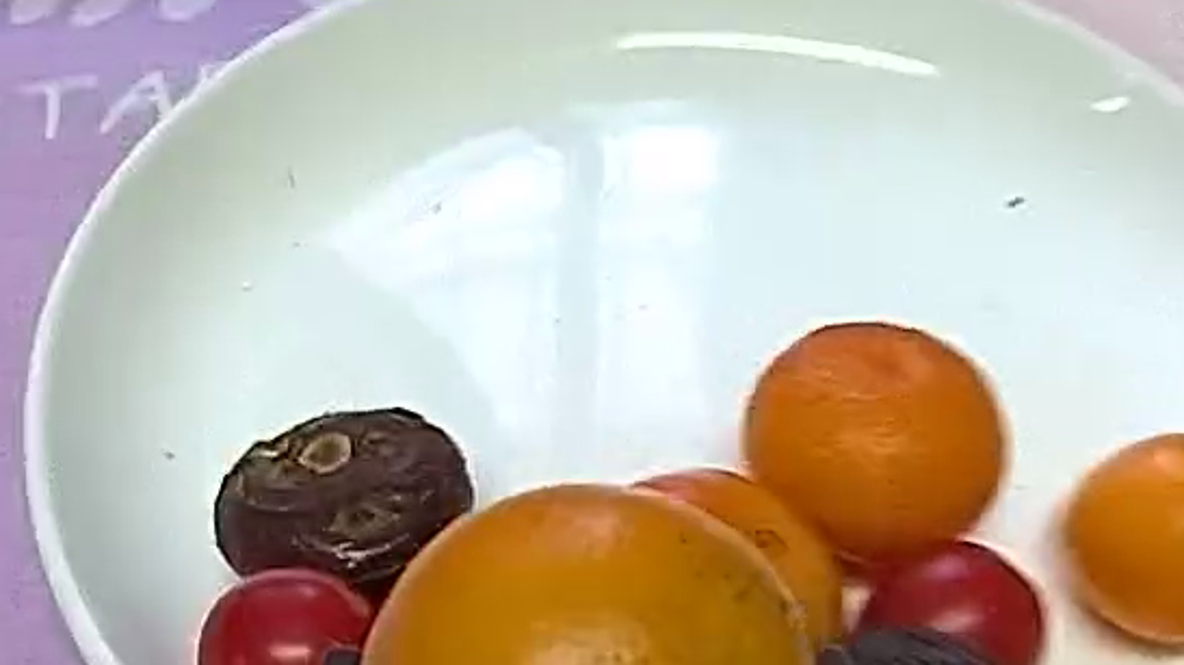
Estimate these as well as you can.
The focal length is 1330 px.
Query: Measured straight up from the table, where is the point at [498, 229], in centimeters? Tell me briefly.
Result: It's 0.0 cm up.
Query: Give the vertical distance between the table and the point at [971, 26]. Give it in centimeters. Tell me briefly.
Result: Its height is 1.6 cm.
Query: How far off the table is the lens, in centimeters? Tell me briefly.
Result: It's 20.2 cm up.
